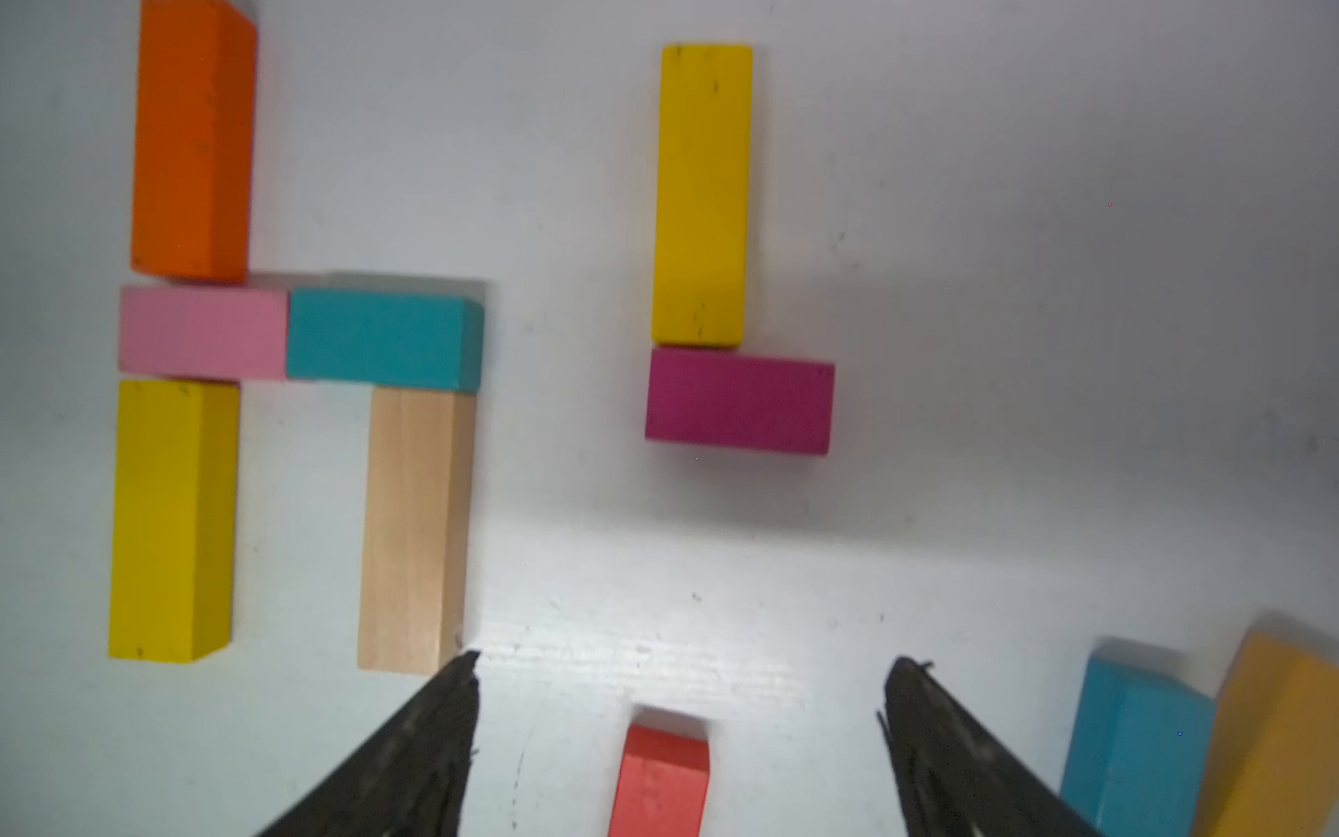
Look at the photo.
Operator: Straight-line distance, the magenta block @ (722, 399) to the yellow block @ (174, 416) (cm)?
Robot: 19.0 cm
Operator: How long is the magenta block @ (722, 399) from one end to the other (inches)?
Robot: 2.3 in
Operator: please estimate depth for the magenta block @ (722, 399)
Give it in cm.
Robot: 15.2 cm
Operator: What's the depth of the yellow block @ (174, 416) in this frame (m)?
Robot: 0.163 m
